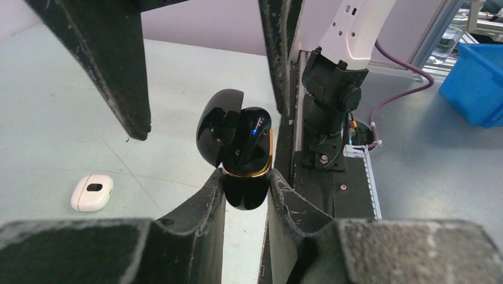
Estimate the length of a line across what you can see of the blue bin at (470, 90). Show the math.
Real size ≈ 16.6 cm
Opposite edges: (470, 44), (470, 123)
Size in the image = 123 − 44 = 79 px
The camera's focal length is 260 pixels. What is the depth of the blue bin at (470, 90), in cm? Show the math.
Depth = focal length × real size / size in the image = 260 × 16.6 / 79 = 54.6 cm
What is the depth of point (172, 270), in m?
0.05
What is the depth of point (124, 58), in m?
0.12
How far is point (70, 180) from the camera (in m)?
0.37
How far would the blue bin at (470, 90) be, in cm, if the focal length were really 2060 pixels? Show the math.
Depth = focal length × real size / size in the image = 2060 × 16.6 / 79 = 432.9 cm
